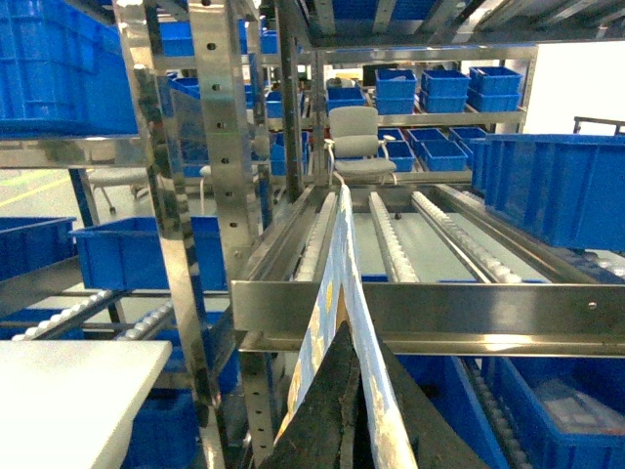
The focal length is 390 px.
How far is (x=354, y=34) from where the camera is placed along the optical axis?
1.174 metres

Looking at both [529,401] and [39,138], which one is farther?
[529,401]

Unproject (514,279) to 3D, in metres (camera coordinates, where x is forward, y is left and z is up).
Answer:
(0.573, -0.284, -0.053)

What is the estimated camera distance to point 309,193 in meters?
1.213

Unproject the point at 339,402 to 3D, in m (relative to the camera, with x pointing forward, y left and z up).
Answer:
(0.070, -0.003, -0.028)

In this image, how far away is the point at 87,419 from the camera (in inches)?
20.83

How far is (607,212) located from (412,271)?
314 millimetres

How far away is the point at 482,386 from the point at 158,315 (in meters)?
0.943

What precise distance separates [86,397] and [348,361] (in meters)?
0.634

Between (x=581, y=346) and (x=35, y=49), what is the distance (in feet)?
2.664

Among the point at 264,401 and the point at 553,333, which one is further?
the point at 264,401

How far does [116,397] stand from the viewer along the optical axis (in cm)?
56.8

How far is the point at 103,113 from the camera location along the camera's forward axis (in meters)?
0.616

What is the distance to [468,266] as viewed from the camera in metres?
0.726

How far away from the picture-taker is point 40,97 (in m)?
0.523

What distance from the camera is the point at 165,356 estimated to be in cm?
68.1

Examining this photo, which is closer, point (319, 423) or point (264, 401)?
point (319, 423)

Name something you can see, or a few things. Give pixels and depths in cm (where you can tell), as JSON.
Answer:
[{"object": "conveyor", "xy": [386, 230], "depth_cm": 87.6}, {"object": "bag", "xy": [337, 244]}]
